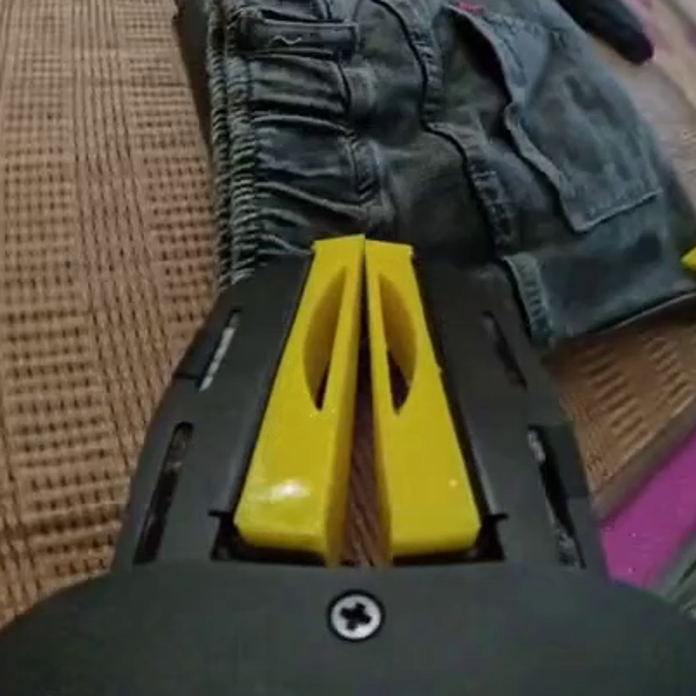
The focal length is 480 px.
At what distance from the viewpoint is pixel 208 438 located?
3.11 inches

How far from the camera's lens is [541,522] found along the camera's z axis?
0.220ft

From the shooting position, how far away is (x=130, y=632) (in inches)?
2.06

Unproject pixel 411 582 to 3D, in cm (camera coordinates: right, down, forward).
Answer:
(0.7, 2.9, 5.7)

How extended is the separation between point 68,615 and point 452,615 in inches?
1.85

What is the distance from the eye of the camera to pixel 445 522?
0.227 ft

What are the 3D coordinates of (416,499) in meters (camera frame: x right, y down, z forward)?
(0.010, 0.023, 0.072)

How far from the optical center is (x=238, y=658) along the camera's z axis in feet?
0.167

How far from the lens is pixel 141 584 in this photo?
0.057 metres

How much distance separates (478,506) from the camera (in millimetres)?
71

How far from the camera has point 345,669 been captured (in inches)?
1.97

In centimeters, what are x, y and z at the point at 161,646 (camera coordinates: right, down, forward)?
(-2.2, 3.6, 5.1)

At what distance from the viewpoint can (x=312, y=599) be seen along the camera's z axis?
5.6 cm
